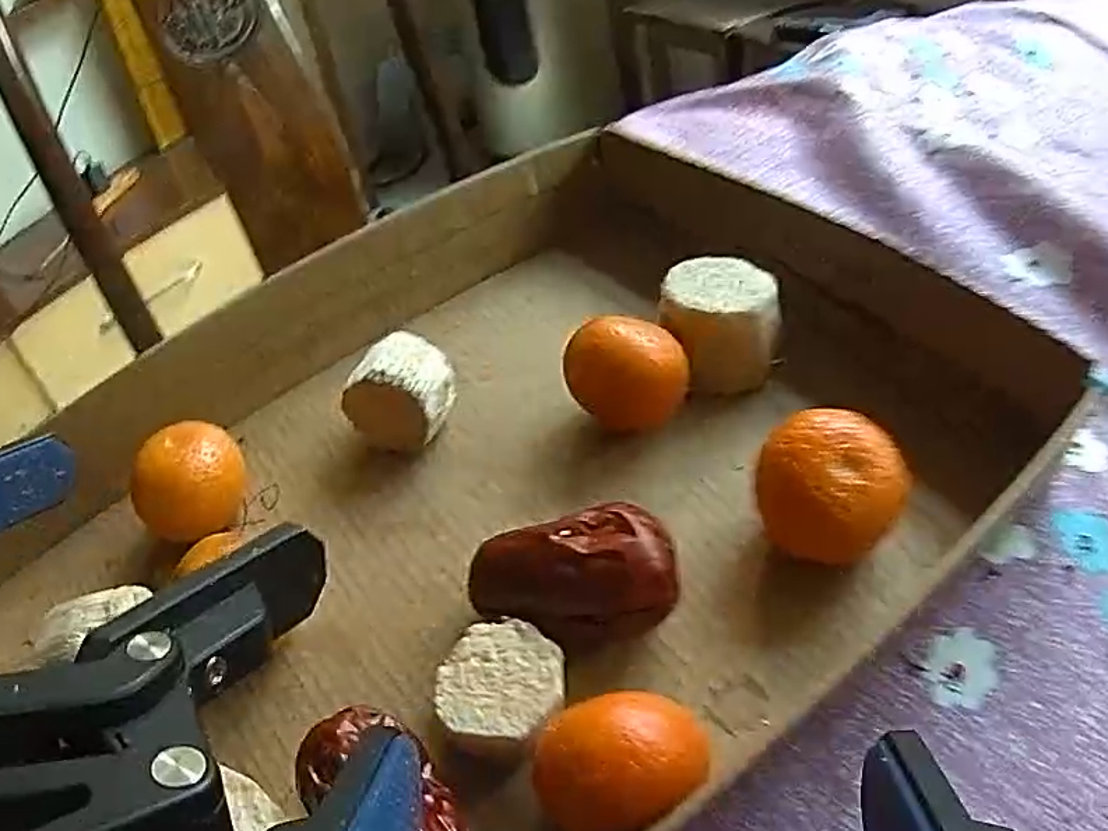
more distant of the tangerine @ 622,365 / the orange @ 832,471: The tangerine.
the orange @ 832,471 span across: 36 mm.
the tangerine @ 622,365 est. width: 33 mm.
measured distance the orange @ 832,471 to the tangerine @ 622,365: 65 mm.
